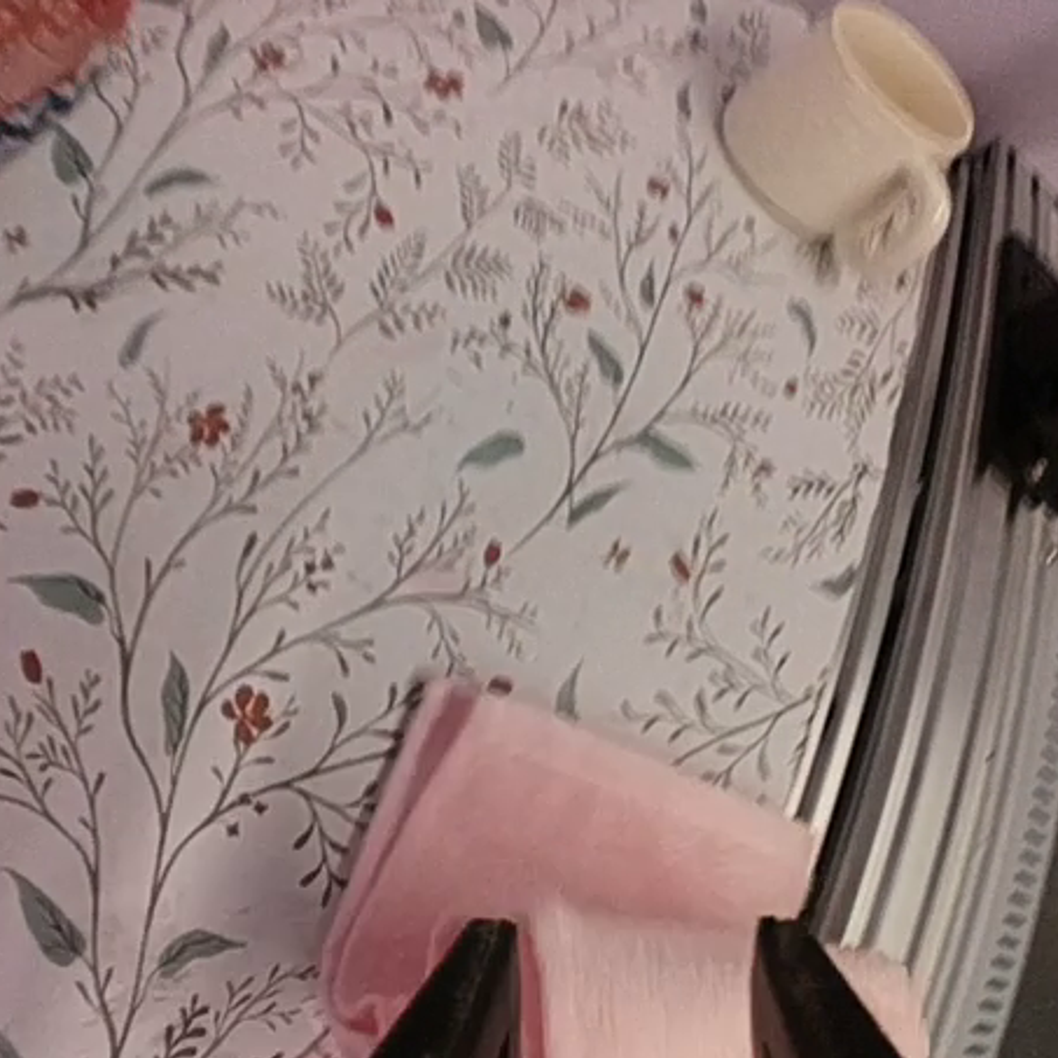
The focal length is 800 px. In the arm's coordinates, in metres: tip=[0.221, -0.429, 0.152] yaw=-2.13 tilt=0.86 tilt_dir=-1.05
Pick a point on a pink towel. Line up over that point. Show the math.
Pink towel: at (512, 816)
Going straight down, the gripper lands at: (404, 850)
Offset right in the picture ~ 0.032 m
Offset up in the picture ~ 0.012 m
Picture right, in the arm's axes = (cos(yaw), sin(yaw)) = (cos(-2.13), sin(-2.13)) = (-0.531, -0.848)
Picture up, in the arm's axes = (-sin(yaw), cos(yaw)) = (0.848, -0.531)
Move = offset right * picture right + offset up * picture up = 0.032 * (-0.531, -0.848) + 0.012 * (0.848, -0.531) = (-0.007, -0.034) m
Goal = tip + move = (0.221, -0.429) + (-0.007, -0.034) = (0.214, -0.463) m
Distance to move = sqrt((-0.007)**2 + (-0.034)**2) = 0.035 m
Already lined up (within 0.02 m)? 0.035 >= 0.02, so no
